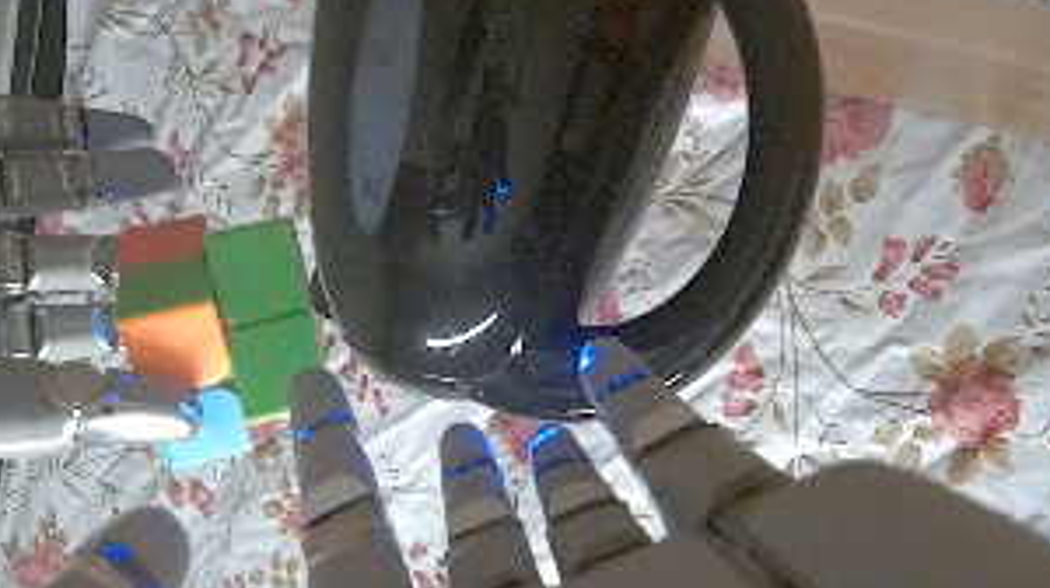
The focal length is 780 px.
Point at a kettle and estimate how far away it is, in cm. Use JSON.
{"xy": [519, 75], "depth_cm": 26.0}
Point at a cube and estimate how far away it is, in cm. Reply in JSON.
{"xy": [215, 334], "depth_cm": 20.8}
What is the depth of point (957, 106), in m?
0.514
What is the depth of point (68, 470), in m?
0.895
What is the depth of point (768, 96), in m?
0.269
